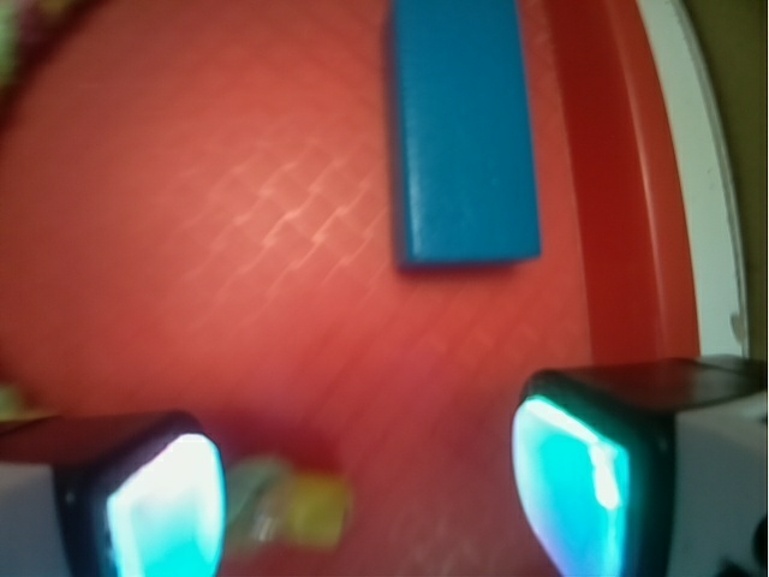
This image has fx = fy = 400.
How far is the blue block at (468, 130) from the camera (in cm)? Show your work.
True span ≈ 3.2 cm
Edges: (392, 135), (530, 127)
Span in pixels = √((530 - 392)² + (135 - 127)²) = 138 px
Distance = focal length · true span / span in pixels = 400 · 3.2 / 138 = 9.3 cm
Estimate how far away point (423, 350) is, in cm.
10.1
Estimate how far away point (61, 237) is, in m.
0.092
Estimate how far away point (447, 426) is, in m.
0.101
